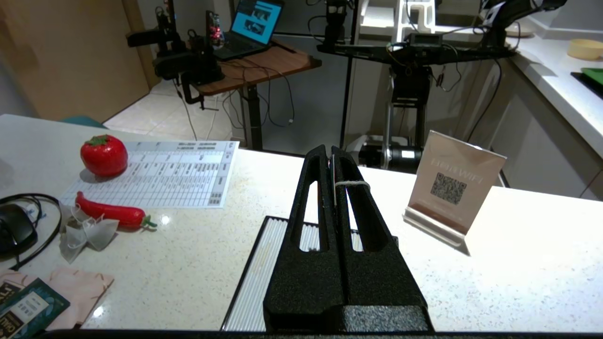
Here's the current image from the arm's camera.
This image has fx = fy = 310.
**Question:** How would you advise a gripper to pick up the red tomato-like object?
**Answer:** It should close its fingers gently around the sides of the rounded body and lift it straight up.

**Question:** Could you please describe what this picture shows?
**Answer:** A black gripper extends over a pale tabletop holding several small items, with robotic equipment and a laptop on a wooden stand in the background.

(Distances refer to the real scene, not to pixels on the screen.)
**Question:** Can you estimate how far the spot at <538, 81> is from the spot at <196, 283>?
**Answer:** 1.215 metres

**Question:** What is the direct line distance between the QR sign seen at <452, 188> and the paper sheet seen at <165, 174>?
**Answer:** 0.506 metres

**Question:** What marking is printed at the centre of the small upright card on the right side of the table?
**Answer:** A square QR code is printed on it.

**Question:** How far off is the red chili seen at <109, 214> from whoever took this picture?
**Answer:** 0.479 metres

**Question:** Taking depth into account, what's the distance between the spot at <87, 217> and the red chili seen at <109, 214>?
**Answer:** 0.039 metres

